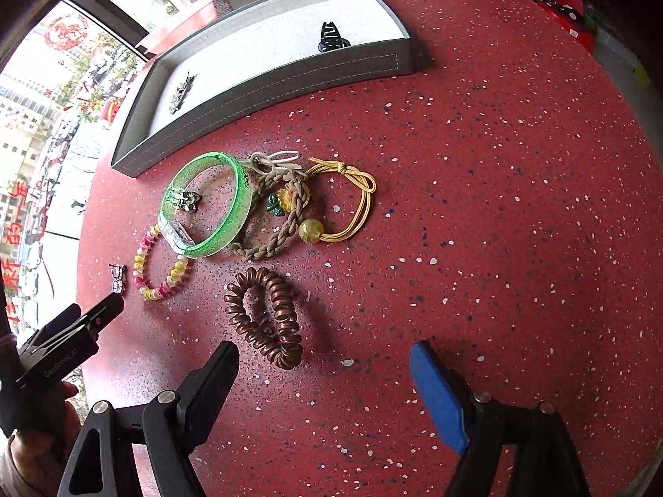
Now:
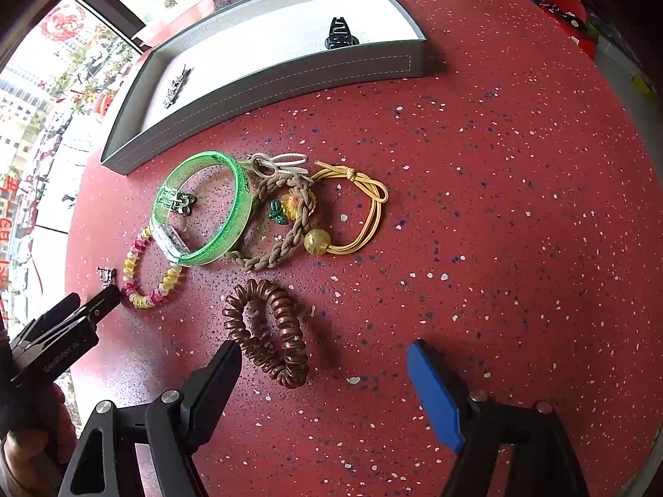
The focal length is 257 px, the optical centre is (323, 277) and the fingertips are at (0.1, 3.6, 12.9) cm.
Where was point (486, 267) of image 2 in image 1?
[476, 250]
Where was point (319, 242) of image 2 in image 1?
[312, 230]
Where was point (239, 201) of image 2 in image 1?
[239, 196]
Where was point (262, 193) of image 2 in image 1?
[261, 189]
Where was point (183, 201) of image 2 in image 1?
[189, 199]
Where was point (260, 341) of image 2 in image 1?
[260, 326]
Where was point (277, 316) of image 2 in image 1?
[274, 299]
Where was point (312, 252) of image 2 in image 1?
[307, 240]
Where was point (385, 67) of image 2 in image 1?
[374, 67]
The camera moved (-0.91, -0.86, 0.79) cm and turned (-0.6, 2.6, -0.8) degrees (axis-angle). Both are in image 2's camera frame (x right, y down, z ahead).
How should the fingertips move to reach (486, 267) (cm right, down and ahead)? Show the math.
Match in image 1: (476, 250)
Lens distortion: too large to triangulate
Estimated depth ≈ 11.3 cm
Right of the camera ≈ 8.4 cm
Down from the camera ≈ -0.5 cm
From the fingertips = (right, down, depth) − fingertips = (8.4, -0.5, 11.3) − (0.1, 3.6, 12.9) = (8.3, -4.1, -1.6) cm
If I closed now, would that point be between the fingertips? no
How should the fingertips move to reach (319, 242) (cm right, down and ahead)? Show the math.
Match in image 1: (312, 230)
Lens distortion: small
Without the rotation = (312, 230) rotated by (0.6, -2.6, 0.8) degrees = (301, 227)
Disparity in x = 301 − 319 = -18 px
Pixels from centre = 301 − 323 = -22 px
Depth = (focal length × move right − pixels from centre × move ahead) ÷ disparity = (257 × (-0.91) − (-22) × 0.79) ÷ (-18) = (-233.87 − (-17.38)) ÷ (-18) = -216.49 ÷ (-18) = 12.0 cm
Right of the camera = (x − centre x) × depth ÷ focal length = (319 − 323) × 12.0 ÷ 257 = -0.2 cm
Down from the camera = (y − centre y) × depth ÷ focal length = (242 − 277) × 12.0 ÷ 257 = -1.6 cm
From the fingertips = (right, down, depth) − fingertips = (-0.2, -1.6, 12.0) − (0.1, 3.6, 12.9) = (-0.3, -5.2, -0.9) cm
If I closed now, would that point be between the fingertips? no
